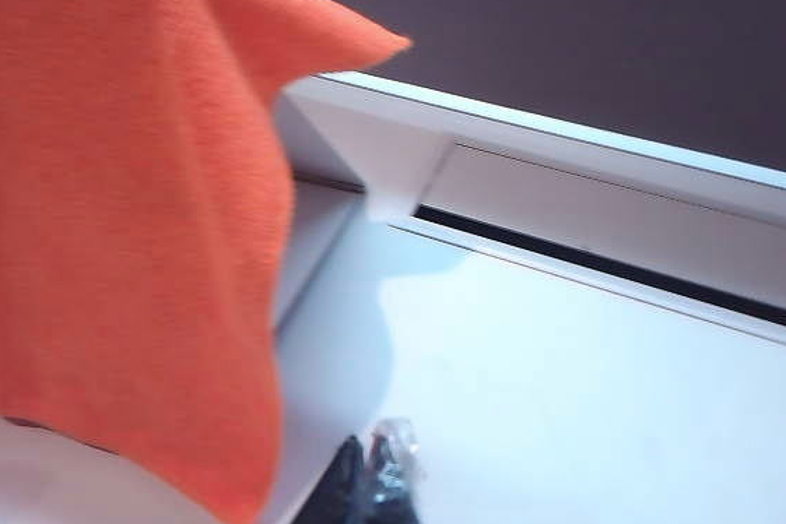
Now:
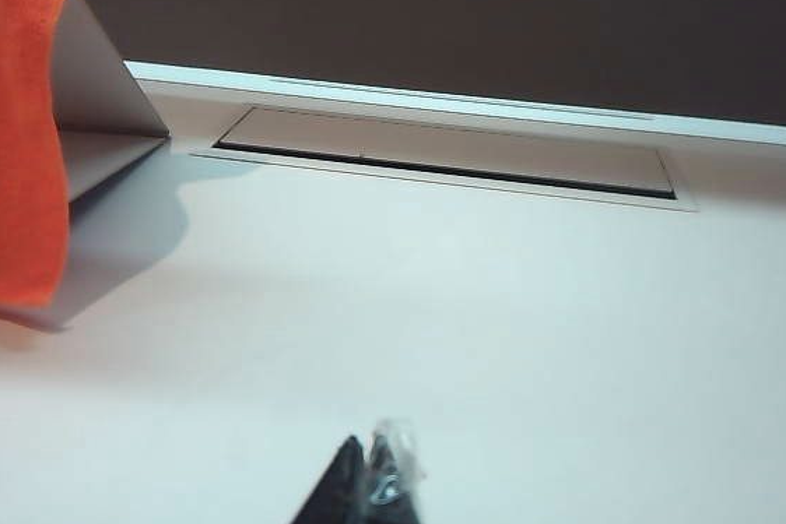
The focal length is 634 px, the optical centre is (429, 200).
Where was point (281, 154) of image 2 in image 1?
[490, 236]
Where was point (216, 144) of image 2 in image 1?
[417, 210]
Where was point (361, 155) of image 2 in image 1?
[584, 248]
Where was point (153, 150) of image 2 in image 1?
[349, 215]
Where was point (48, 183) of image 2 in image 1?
[263, 404]
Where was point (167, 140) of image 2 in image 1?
[364, 196]
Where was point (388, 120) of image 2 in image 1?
[613, 179]
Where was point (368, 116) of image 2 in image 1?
[589, 170]
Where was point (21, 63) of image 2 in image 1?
[241, 300]
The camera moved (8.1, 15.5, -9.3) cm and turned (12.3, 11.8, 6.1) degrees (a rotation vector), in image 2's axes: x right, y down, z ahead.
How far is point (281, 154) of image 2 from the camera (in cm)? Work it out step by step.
Same point in image 1: (490, 236)
Lens distortion: small
Without the rotation = (490, 236) rotated by (-12.3, -11.8, -6.1) degrees = (370, 377)
Disparity in y = 377 - 154 = 223 px
Pixels from centre = 377 - 200 = 177 px
Depth = (focal length · move down - pixels from centre · move ahead) / disparity = (634 · 15.5 - 177 · (-9.3)) / 223 = (9827 - (-1646.1)) / 223 = 11473.1 / 223 = 51.4 cm
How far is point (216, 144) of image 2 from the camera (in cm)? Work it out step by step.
Same point in image 1: (417, 210)
Lens distortion: small
Without the rotation = (417, 210) rotated by (-12.3, -11.8, -6.1) degrees = (290, 360)
Disparity in y = 360 - 144 = 216 px
Pixels from centre = 360 - 200 = 160 px
Depth = (focal length · move down - pixels from centre · move ahead) / disparity = (634 · 15.5 - 160 · (-9.3)) / 216 = (9827 - (-1488)) / 216 = 11315 / 216 = 52.4 cm
